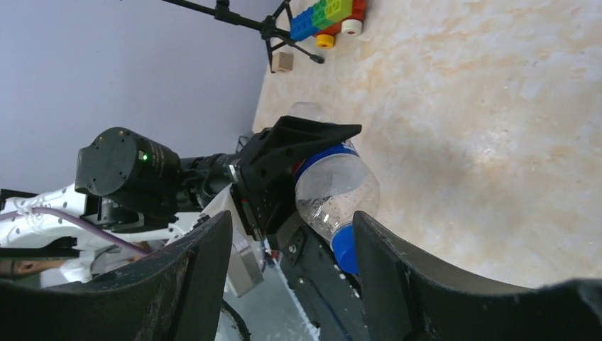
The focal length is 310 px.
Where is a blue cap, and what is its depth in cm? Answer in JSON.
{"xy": [343, 245], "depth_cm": 19.3}
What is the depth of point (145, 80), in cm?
65.4
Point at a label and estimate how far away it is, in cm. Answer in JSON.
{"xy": [343, 148], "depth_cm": 27.0}
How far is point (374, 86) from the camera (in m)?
0.394
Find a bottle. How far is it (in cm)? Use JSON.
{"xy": [337, 187], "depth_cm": 23.0}
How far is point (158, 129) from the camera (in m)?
0.712
